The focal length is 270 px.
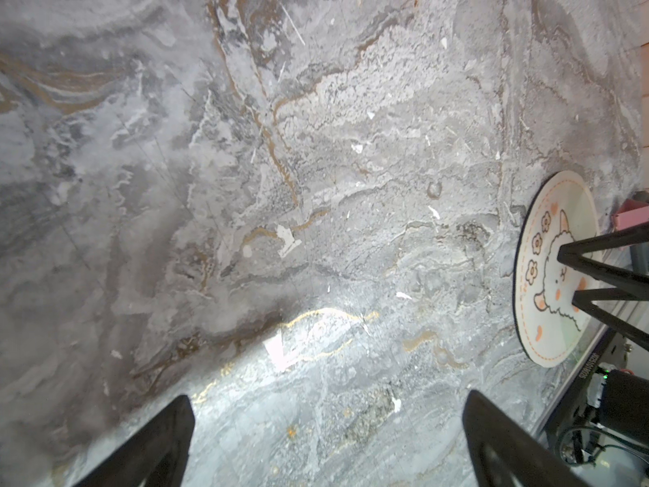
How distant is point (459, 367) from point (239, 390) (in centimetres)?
15.8

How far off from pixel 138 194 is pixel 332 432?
141mm

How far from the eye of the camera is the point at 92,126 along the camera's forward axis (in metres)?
0.093

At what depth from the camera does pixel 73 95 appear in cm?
9.0

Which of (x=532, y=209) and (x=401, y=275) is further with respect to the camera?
(x=532, y=209)

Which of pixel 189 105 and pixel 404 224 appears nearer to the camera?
pixel 189 105

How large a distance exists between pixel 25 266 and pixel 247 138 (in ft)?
0.274

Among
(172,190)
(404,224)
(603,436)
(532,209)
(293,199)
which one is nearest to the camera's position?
(172,190)

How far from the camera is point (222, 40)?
4.35 inches

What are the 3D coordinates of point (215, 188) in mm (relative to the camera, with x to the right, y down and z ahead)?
(-44, -21, 112)

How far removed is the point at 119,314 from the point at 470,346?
21.6 centimetres

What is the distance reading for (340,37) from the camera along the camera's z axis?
135 millimetres

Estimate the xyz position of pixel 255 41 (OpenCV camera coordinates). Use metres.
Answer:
(-0.029, -0.079, 0.116)

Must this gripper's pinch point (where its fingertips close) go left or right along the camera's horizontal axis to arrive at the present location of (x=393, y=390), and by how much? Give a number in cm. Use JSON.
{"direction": "right", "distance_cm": 4.1}

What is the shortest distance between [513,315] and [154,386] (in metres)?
0.259

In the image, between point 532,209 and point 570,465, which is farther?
point 570,465

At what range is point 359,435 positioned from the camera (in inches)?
6.11

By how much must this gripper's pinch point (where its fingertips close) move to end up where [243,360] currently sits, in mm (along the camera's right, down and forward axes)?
(-37, -3, 27)

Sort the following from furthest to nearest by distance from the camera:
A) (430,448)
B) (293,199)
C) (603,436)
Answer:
(603,436) > (430,448) > (293,199)

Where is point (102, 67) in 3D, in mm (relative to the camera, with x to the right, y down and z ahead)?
(-74, -55, 94)

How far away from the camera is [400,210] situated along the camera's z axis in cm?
16.1

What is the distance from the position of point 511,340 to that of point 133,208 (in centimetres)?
27.8

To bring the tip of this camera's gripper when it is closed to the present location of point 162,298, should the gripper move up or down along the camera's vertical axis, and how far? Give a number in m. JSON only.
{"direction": "up", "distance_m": 0.032}

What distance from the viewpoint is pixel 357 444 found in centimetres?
15.5

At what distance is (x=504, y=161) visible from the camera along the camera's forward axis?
208 mm

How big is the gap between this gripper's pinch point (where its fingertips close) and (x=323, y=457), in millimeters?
74

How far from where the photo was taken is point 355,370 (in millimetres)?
151
